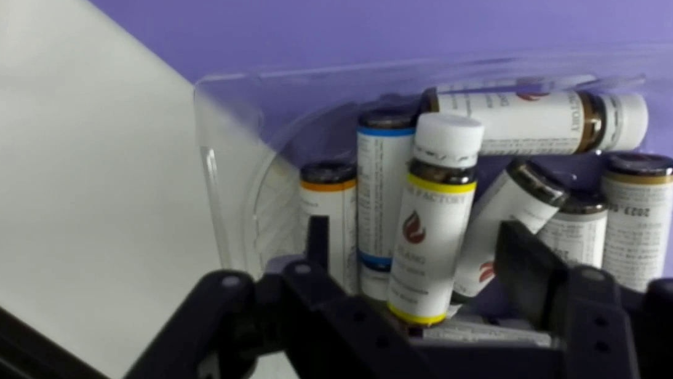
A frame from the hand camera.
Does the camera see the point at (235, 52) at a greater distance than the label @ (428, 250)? yes
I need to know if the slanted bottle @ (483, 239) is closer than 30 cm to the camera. yes
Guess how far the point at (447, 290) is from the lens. 16.3 cm
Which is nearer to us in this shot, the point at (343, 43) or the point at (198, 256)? the point at (343, 43)
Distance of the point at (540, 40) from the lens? 17.5 cm
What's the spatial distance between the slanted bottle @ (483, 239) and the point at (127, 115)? 15.8 cm
